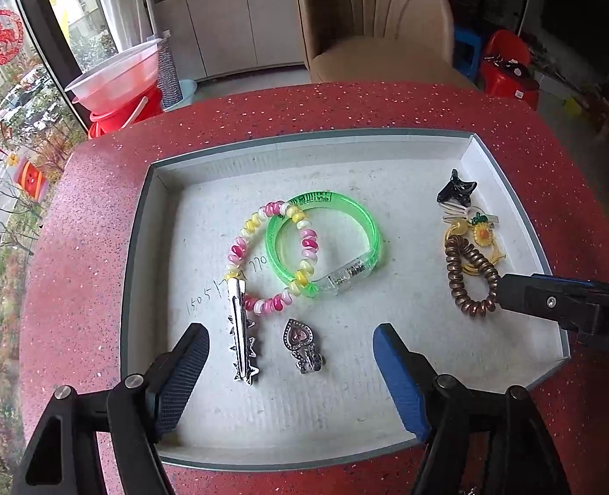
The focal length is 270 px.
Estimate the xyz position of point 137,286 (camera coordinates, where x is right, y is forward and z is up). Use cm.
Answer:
(-10.7, 14.8, -2.4)

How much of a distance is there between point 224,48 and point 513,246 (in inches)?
59.74

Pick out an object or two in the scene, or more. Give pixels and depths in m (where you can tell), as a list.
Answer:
- small heart charm (303, 348): 0.147 m
- silver spiked clip (242, 333): 0.146 m
- shallow grey tray (137, 237): 0.158 m
- beige chair (375, 23)
- green bangle (327, 241)
- beaded bracelet (273, 254)

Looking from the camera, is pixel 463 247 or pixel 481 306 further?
pixel 463 247

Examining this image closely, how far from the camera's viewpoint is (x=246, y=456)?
0.373 feet

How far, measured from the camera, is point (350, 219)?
0.625 feet

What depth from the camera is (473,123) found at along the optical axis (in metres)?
0.263

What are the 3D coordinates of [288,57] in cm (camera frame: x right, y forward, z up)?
(-7.2, 121.6, 104.8)

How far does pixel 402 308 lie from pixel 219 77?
5.263 ft

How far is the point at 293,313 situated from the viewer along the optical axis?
0.160 metres

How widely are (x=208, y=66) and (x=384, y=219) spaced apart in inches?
58.65

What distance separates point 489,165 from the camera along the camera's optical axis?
0.188 metres

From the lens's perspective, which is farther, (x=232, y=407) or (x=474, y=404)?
(x=232, y=407)

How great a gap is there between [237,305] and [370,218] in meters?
0.101

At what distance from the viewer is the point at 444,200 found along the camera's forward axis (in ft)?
0.647

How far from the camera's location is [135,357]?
0.128m

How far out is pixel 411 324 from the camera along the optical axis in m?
0.156
